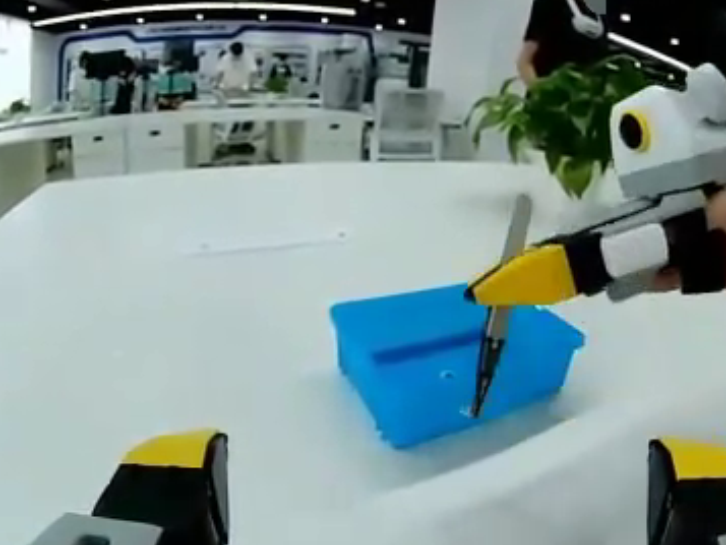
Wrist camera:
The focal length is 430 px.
(1) Where in the image can you see the container? If something is missing from the image, reply 'absent'.
Solution: column 401, row 397
(2) Where along the depth axis is the potted plant at column 562, row 120, counting from the camera? I need it in mm. If something is missing from the image, reply 'absent'.
Solution: 651 mm.
(3) Please tell me the depth of pixel column 141, row 413 as seen from the camera. I need it in mm.
Solution: 279 mm.
(4) Point to the tweezers. If something is missing from the image, reply 'absent'.
Solution: column 495, row 324
